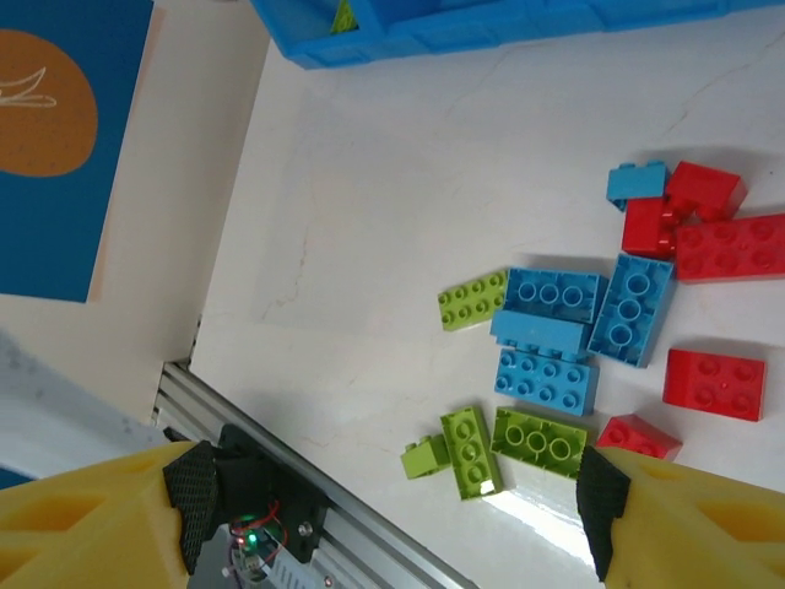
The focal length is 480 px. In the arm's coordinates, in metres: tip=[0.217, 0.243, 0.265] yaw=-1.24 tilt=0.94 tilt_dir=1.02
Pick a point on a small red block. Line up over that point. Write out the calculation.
Small red block: pixel (709, 193)
Going straight down, the gripper lands at: (679, 422)
Gap right in the image ≈ 0.033 m
Gap up in the image ≈ 0.123 m
Image right, in the arm's axes = (cos(yaw), sin(yaw)) = (cos(-1.24), sin(-1.24)) = (0.325, -0.946)
Image up, in the arm's axes = (-sin(yaw), cos(yaw)) = (0.946, 0.325)
Move = gap right × image right + gap up × image up = 0.033 × (0.325, -0.946) + 0.123 × (0.946, 0.325) = (0.127, 0.009) m
Goal = tip + move = (0.217, 0.243) + (0.127, 0.009) = (0.344, 0.252) m
Distance to move = √(0.127² + 0.009²) = 0.127 m
Already lined up (within 0.02 m)? 0.127 ≥ 0.02, so no
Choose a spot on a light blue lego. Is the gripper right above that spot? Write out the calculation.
Light blue lego: pixel (642, 287)
Going straight down, the gripper lands at: (679, 422)
Gap right in the image ≈ -0.009 m
Gap up in the image ≈ 0.079 m
Image right, in the arm's axes = (cos(yaw), sin(yaw)) = (cos(-1.24), sin(-1.24)) = (0.325, -0.946)
Image up, in the arm's axes = (-sin(yaw), cos(yaw)) = (0.946, 0.325)
Move = gap right × image right + gap up × image up = -0.009 × (0.325, -0.946) + 0.079 × (0.946, 0.325) = (0.072, 0.034) m
Goal = tip + move = (0.217, 0.243) + (0.072, 0.034) = (0.289, 0.277) m
Distance to move = √(0.072² + 0.034²) = 0.080 m
Lined up (within 0.02 m)? 0.080 ≥ 0.02, so no
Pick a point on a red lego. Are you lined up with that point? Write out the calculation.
Red lego: pixel (724, 385)
Going straight down, the gripper lands at: (679, 422)
Gap right in the image ≈ 0.026 m
Gap up in the image ≈ 0.021 m
Image right, in the arm's axes = (cos(yaw), sin(yaw)) = (cos(-1.24), sin(-1.24)) = (0.325, -0.946)
Image up, in the arm's axes = (-sin(yaw), cos(yaw)) = (0.946, 0.325)
Move = gap right × image right + gap up × image up = 0.026 × (0.325, -0.946) + 0.021 × (0.946, 0.325) = (0.028, -0.018) m
Goal = tip + move = (0.217, 0.243) + (0.028, -0.018) = (0.245, 0.225) m
Distance to move = √(0.028² + (-0.018)²) = 0.033 m
Lined up (within 0.02 m)? 0.033 ≥ 0.02, so no
